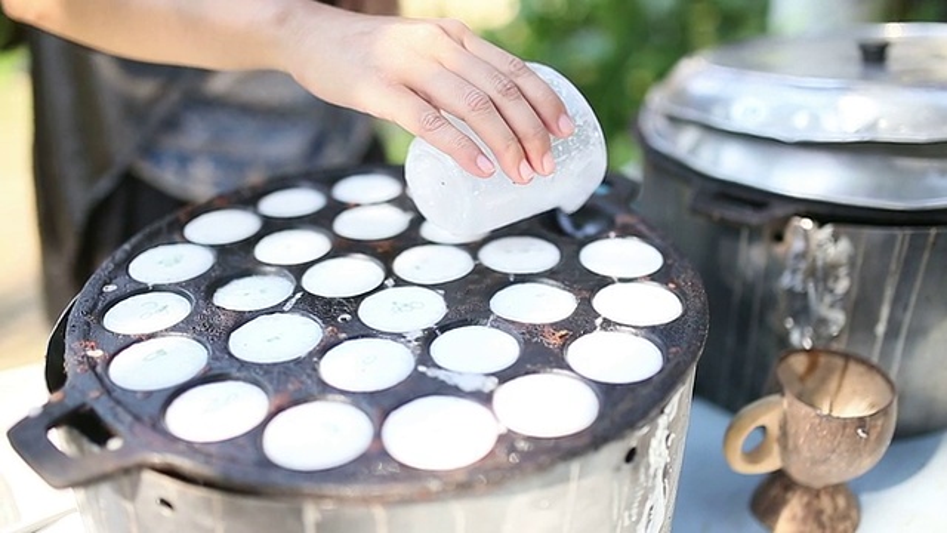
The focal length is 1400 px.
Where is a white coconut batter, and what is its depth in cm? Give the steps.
Location: (440, 433)
Edge pixels: (382, 436), (497, 428)
Span in the image = sqrt((497 - 382)**2 + (436 - 428)**2) = 115 px
True span ~ 5.0 cm
Depth = focal length * true span / span in the image = 1400 * 5.0 / 115 = 60.9 cm
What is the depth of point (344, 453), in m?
0.59
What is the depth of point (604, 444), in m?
0.59
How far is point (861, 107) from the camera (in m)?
0.80
